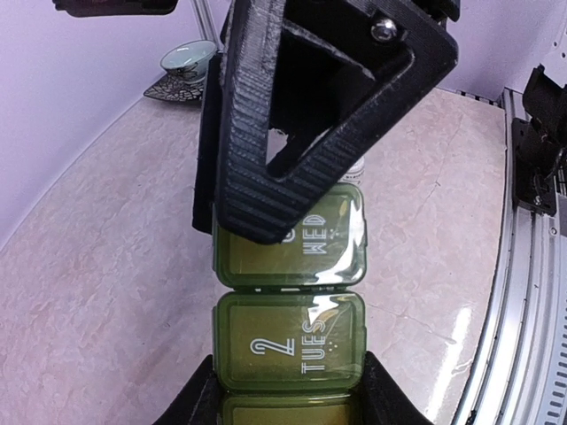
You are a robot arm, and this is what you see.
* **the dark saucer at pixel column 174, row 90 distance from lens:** 23.2 inches
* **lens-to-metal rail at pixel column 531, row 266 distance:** 11.0 inches
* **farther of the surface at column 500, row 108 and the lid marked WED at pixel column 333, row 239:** the surface at column 500, row 108
